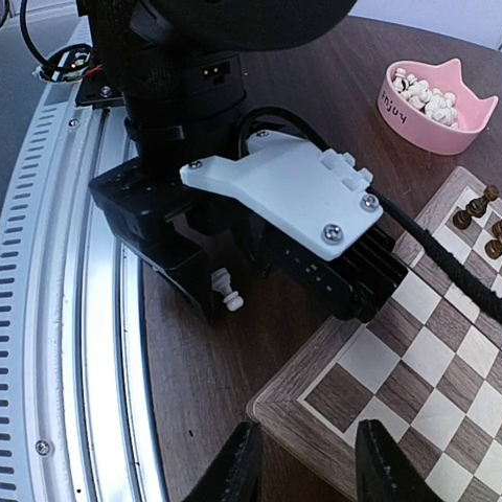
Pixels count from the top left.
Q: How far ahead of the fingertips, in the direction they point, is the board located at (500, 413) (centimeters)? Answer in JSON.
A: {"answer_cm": 7.7}
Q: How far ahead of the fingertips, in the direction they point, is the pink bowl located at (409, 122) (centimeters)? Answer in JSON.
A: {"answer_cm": 29.8}
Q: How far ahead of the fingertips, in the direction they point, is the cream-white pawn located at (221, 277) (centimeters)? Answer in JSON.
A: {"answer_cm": 13.9}
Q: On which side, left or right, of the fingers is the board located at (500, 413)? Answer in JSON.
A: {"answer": "right"}
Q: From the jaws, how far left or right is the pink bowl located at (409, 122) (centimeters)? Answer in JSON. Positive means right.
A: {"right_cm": 10.5}
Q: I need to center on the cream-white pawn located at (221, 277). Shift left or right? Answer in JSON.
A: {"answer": "left"}
